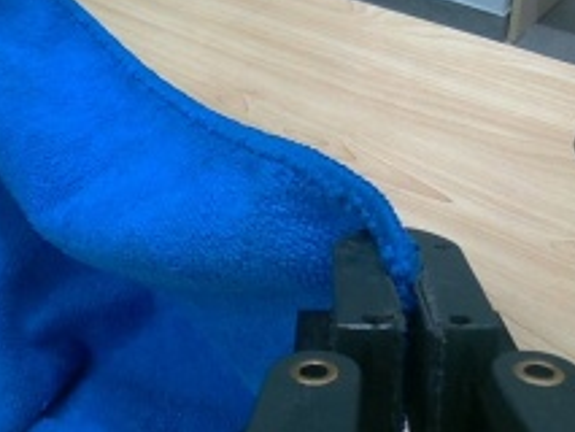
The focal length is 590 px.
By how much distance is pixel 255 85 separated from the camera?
46.6 cm

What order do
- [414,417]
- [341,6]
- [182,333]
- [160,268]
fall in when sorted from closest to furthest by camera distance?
[414,417] < [160,268] < [182,333] < [341,6]

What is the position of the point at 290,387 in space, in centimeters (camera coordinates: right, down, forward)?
(0.0, 1.9, 6.5)

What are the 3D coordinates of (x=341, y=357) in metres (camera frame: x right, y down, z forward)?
(0.007, 0.017, 0.070)

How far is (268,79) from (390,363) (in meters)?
0.414

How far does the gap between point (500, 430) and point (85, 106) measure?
176mm

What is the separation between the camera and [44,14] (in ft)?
0.756

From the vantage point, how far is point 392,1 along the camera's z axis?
5.623 ft

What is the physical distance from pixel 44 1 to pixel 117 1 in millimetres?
393

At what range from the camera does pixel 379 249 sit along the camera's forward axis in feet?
0.317

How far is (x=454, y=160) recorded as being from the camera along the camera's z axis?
1.236 ft

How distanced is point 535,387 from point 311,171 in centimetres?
6.6

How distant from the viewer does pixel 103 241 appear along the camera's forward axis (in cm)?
17.0

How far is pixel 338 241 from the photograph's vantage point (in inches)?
4.07

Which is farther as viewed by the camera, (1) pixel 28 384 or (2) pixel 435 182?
(2) pixel 435 182

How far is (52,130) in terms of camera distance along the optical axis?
0.201m

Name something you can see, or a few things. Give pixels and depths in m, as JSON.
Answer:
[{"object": "cloth", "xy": [39, 201], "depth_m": 0.192}]

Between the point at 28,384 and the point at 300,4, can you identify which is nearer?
the point at 28,384
